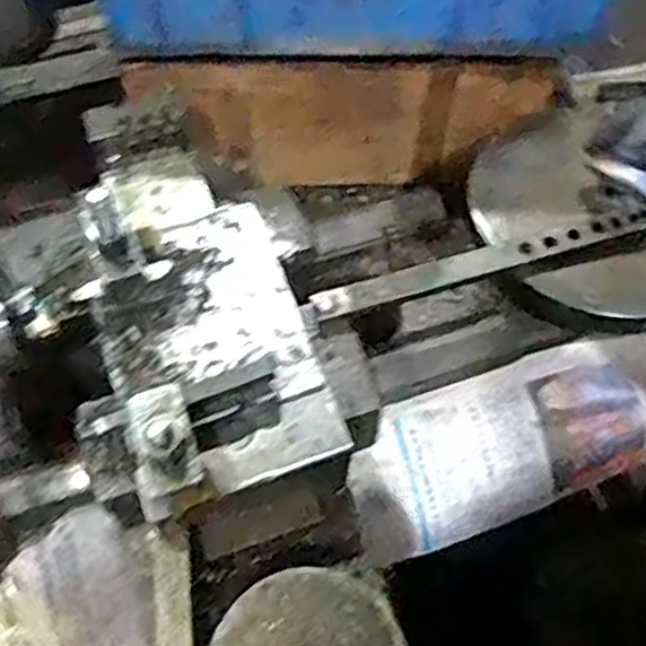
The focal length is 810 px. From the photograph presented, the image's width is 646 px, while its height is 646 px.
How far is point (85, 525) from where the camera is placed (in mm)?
587

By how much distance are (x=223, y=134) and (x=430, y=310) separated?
255 mm

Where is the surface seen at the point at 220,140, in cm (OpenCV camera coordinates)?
(-9.1, -16.4, 71.5)

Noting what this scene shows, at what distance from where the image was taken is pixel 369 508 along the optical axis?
0.611m

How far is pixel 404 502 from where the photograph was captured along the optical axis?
615mm

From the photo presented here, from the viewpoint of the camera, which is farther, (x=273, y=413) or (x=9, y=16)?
(x=9, y=16)

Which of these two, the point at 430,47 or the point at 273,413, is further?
the point at 430,47

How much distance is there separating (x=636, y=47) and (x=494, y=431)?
2102 mm

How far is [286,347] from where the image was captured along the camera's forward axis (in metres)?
0.470

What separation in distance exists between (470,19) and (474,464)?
33.2 centimetres

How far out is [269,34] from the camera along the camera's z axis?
1.977 ft

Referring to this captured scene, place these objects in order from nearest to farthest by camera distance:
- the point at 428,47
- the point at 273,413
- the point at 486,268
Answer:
the point at 273,413, the point at 486,268, the point at 428,47

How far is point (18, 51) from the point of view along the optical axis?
65.1 centimetres

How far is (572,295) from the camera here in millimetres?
556

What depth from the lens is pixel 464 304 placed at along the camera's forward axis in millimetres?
596

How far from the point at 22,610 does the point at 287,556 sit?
0.230 meters

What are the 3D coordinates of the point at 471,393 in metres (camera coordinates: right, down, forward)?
(0.113, 0.053, 0.629)

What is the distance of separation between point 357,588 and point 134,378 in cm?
16.5

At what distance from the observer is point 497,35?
0.608 metres

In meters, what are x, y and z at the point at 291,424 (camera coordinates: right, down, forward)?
(-0.017, 0.054, 0.448)

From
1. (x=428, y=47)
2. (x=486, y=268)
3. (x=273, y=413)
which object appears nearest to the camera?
(x=273, y=413)

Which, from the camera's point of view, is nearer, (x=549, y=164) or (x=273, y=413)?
(x=273, y=413)

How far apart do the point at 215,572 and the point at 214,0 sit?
394 millimetres
